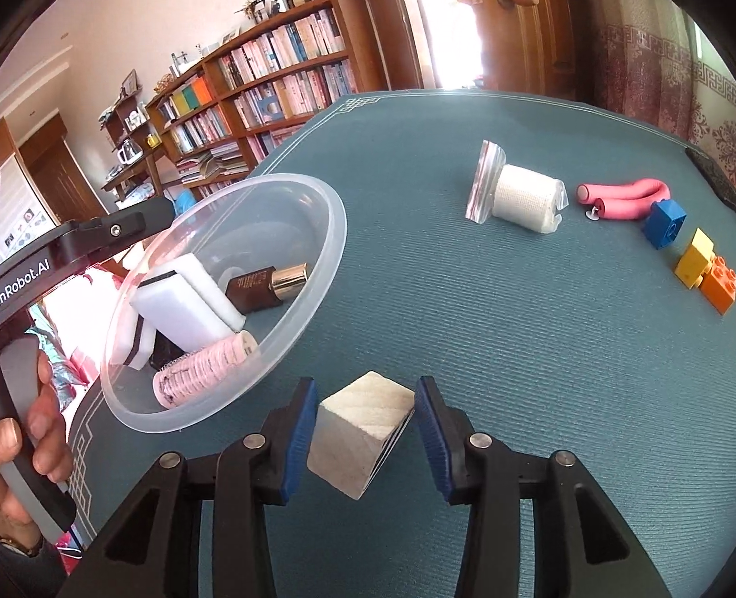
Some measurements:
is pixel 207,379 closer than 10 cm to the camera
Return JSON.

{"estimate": false}

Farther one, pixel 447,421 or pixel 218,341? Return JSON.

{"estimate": "pixel 218,341"}

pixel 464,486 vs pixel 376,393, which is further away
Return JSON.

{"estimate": "pixel 376,393"}

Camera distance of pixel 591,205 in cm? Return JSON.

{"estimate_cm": 17.3}

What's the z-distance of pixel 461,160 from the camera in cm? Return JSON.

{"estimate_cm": 24.2}

